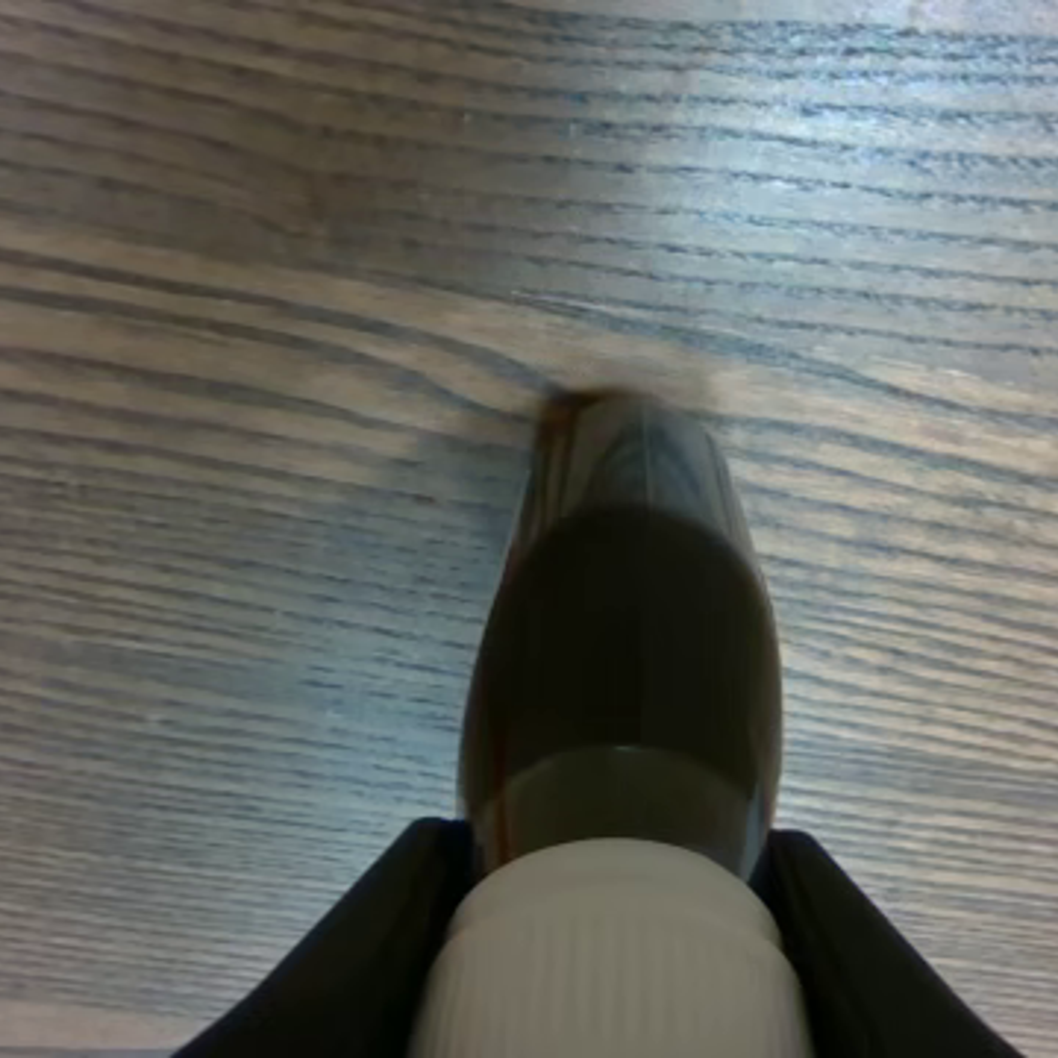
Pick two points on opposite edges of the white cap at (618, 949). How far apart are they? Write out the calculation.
Physical size ≈ 2.5 cm
Edge pixels: (445, 949), (777, 949)
Size in the image = 777 - 445 = 332 px
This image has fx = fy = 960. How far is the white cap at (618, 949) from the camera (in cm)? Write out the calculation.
Distance from the camera = focal length × physical size / size in the image = 960 × 2.5 / 332 = 7.2 cm
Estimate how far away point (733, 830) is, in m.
0.083
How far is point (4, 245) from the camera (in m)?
0.139
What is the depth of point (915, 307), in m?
0.147
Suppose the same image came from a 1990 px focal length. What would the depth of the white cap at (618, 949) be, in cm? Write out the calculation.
Distance from the camera = focal length × physical size / size in the image = 1990 × 2.5 / 332 = 15.0 cm
